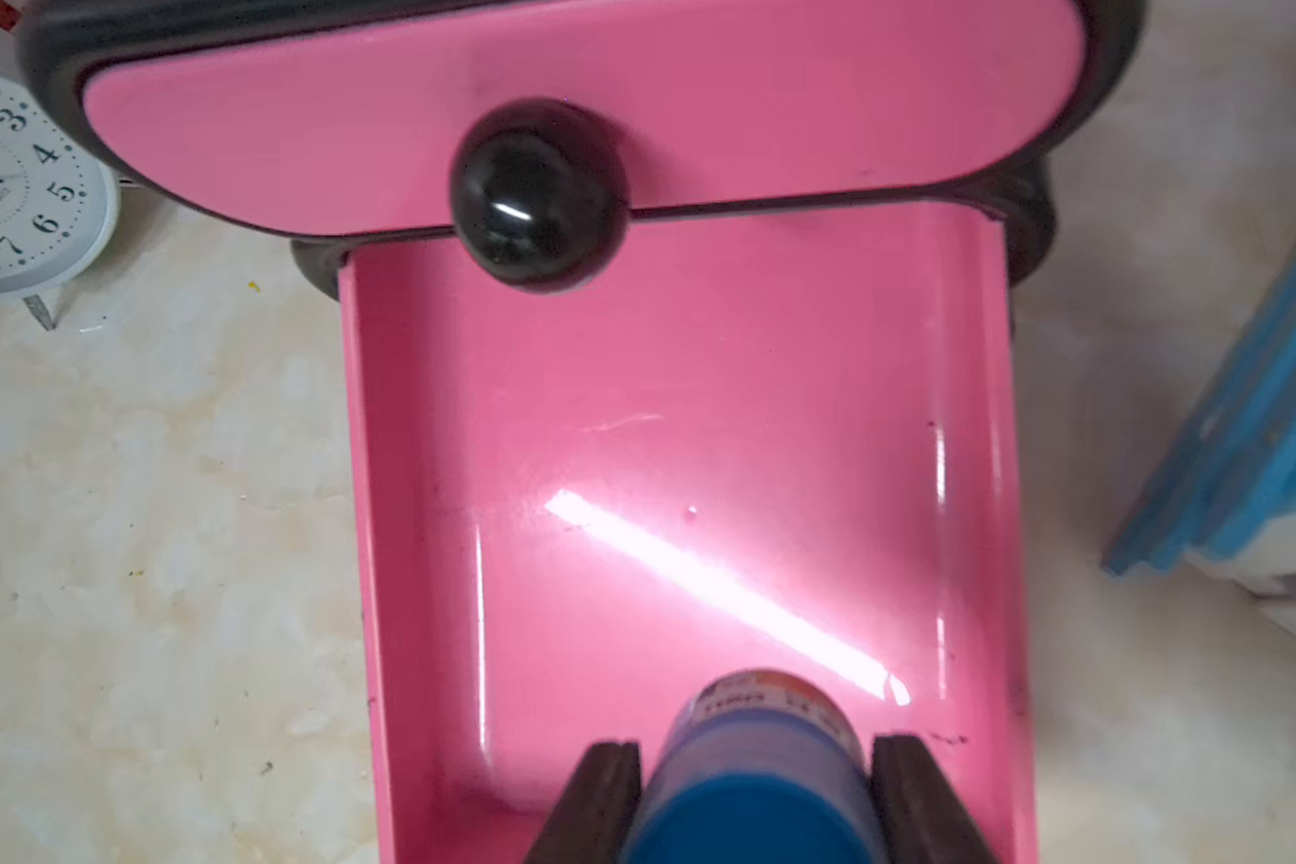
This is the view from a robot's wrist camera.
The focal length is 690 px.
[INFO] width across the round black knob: 3 centimetres
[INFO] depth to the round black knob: 11 centimetres
